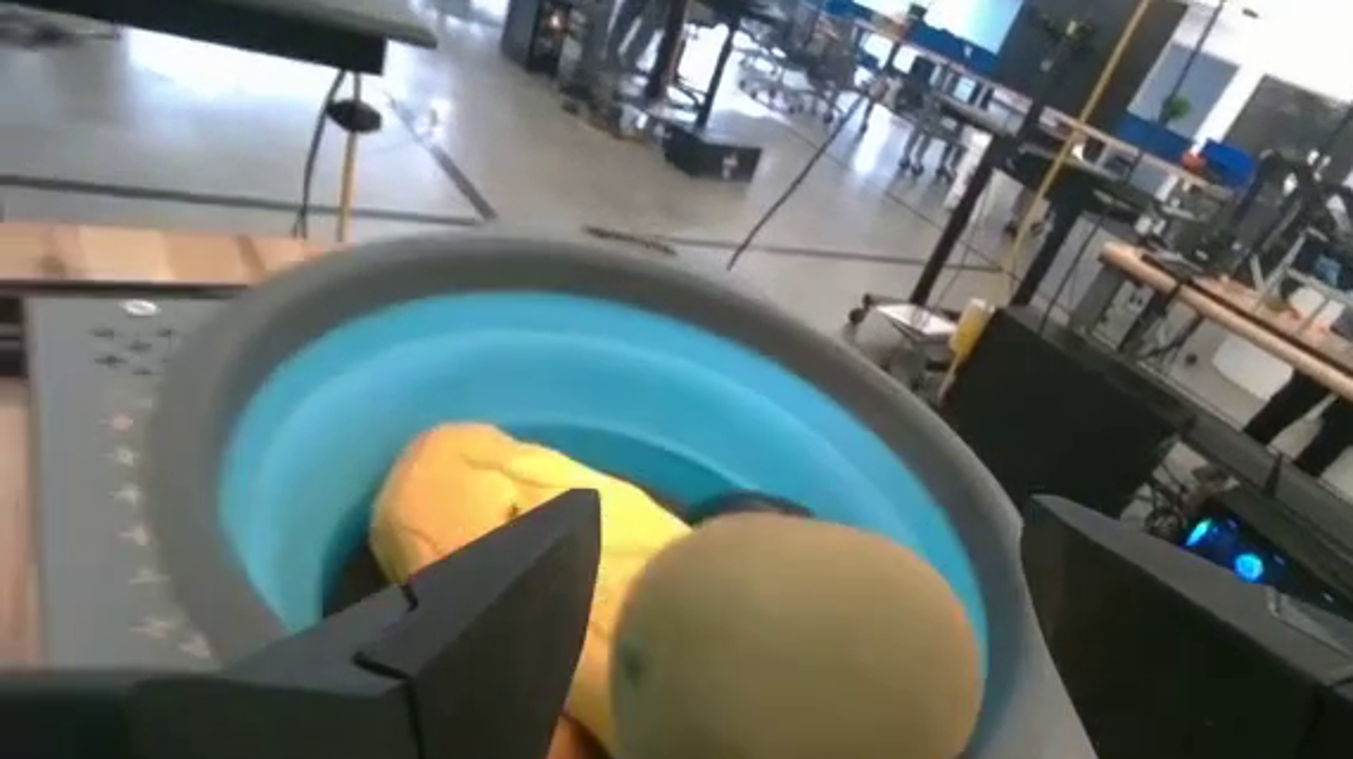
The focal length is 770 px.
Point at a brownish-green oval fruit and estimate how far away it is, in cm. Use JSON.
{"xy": [798, 667], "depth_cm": 11.9}
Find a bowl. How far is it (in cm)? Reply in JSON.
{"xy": [582, 345], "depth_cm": 24.7}
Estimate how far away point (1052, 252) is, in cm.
255.0
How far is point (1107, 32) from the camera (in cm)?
229.9
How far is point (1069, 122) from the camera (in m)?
2.398
